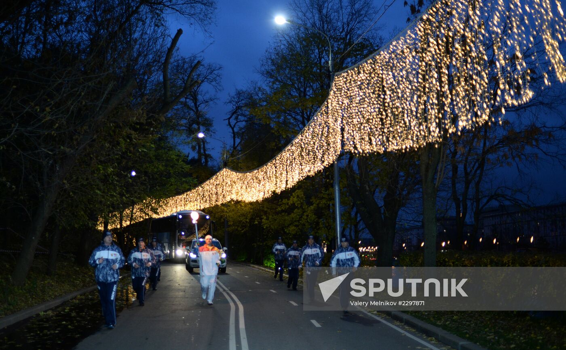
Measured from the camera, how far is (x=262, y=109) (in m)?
32.7

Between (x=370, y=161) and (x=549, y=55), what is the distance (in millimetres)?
15102

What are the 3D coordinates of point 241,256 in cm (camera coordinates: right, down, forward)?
(-405, 799, 5488)

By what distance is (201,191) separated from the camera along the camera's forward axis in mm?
38250

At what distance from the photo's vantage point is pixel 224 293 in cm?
1881

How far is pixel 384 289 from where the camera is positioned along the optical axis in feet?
58.5

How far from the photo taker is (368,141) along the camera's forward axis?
671 inches

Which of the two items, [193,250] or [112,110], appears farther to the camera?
[193,250]

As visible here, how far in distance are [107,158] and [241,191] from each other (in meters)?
13.1

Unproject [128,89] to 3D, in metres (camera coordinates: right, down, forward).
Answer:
(-4.16, -2.30, 15.12)

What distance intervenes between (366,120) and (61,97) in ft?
28.6

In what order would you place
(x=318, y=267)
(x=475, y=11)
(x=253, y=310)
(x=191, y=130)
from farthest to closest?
(x=191, y=130)
(x=318, y=267)
(x=253, y=310)
(x=475, y=11)

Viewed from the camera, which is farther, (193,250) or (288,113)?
(288,113)

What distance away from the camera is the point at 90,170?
16984 mm

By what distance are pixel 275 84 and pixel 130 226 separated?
19.8 m

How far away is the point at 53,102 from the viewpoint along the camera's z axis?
11852mm

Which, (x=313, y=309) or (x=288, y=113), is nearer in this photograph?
(x=313, y=309)

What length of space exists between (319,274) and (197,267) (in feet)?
40.8

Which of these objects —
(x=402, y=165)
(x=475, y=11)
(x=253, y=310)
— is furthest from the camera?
(x=402, y=165)

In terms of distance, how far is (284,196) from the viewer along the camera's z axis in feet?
124

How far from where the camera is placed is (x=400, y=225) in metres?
27.2

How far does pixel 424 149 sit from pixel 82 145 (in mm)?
9131

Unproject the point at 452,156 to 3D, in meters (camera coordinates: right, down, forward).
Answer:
(6.71, -0.72, 22.25)
